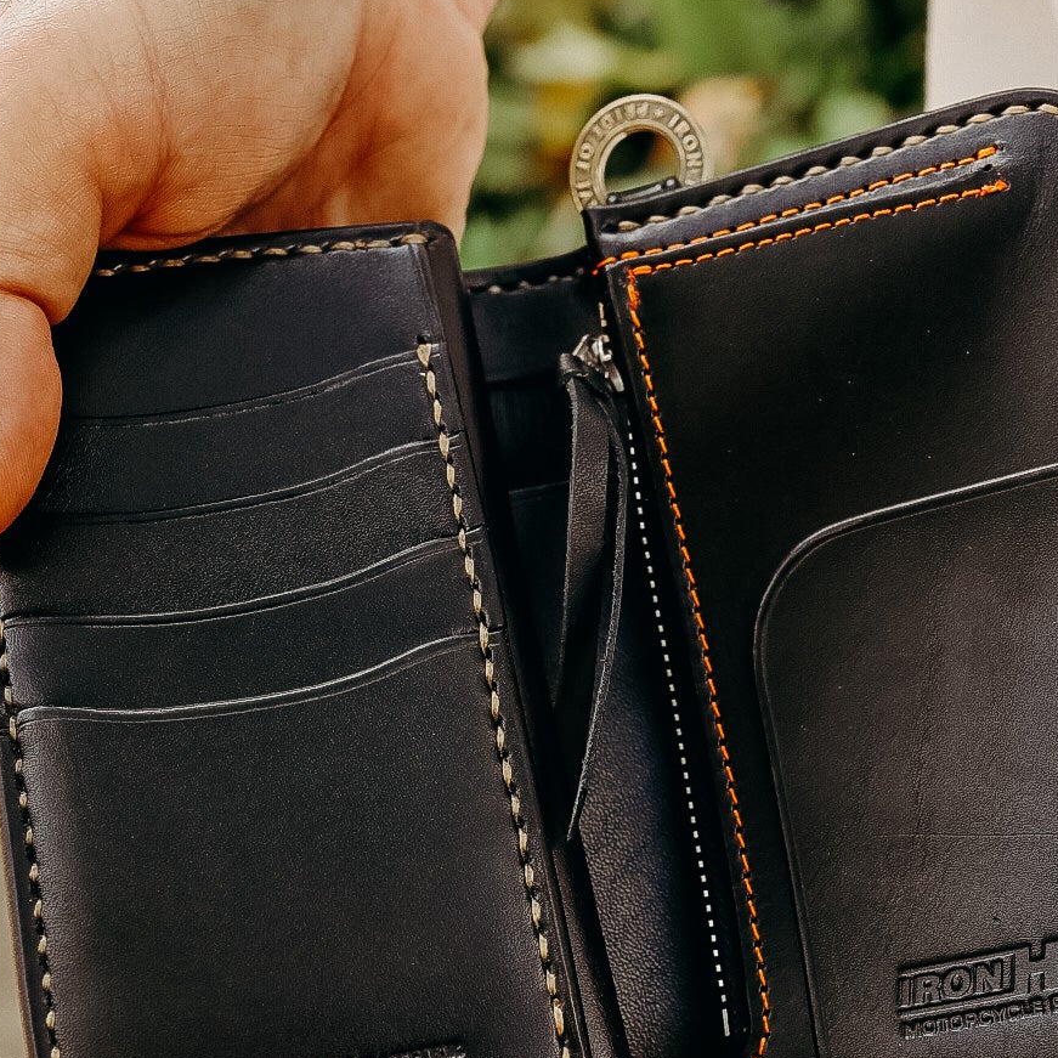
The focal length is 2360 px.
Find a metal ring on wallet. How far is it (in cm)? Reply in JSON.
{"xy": [629, 129], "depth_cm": 35.5}
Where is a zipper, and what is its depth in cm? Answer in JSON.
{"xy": [607, 366], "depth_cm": 35.2}
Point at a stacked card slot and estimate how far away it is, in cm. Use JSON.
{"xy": [279, 776], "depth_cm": 32.8}
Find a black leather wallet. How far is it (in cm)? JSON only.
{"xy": [612, 690], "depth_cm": 35.1}
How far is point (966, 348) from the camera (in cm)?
32.2
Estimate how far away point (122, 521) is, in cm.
33.5
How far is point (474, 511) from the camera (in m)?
0.341
